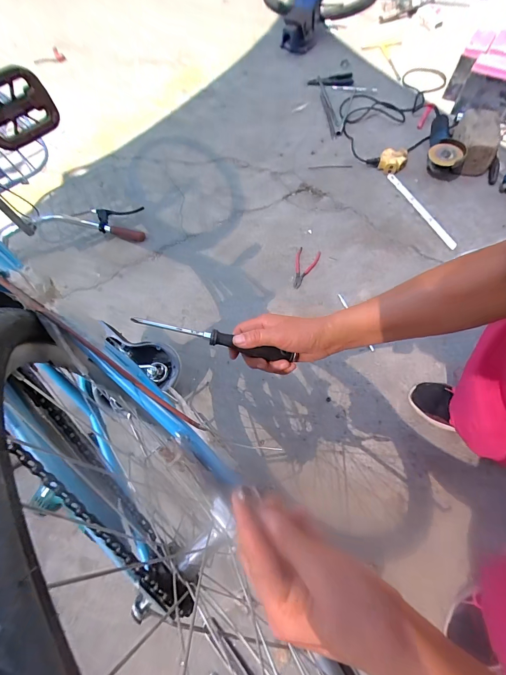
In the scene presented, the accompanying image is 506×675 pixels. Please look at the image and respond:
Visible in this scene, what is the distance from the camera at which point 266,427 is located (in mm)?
770

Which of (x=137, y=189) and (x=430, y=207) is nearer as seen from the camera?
(x=430, y=207)

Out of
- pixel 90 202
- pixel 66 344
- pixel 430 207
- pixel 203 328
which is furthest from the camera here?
pixel 90 202

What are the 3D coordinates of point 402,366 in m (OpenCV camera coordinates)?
(0.385, 0.075, 0.806)

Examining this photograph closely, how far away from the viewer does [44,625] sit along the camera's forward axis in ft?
0.29

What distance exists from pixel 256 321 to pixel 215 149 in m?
1.03

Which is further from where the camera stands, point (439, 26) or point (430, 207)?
point (439, 26)

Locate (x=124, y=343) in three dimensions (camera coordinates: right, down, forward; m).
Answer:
(-0.298, 0.013, 0.725)

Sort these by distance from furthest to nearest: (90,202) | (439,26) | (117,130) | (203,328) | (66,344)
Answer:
(439,26), (117,130), (90,202), (203,328), (66,344)

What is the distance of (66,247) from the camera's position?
103.5 centimetres

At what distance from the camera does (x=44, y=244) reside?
1047 millimetres

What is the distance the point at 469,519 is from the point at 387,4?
2.24 m

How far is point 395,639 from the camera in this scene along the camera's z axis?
0.638 feet

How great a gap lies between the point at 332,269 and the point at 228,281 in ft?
1.03

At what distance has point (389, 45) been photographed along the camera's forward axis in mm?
1489

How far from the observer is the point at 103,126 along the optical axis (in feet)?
4.11

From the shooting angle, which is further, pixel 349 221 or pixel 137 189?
pixel 137 189

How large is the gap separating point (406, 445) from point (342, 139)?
41.65 inches

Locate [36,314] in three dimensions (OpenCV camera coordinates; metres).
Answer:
(-0.196, -0.021, 0.284)

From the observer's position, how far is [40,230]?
1067 millimetres

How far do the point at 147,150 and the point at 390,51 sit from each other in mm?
1271

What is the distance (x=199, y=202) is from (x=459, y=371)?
93.2 centimetres

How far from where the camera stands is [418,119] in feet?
3.80
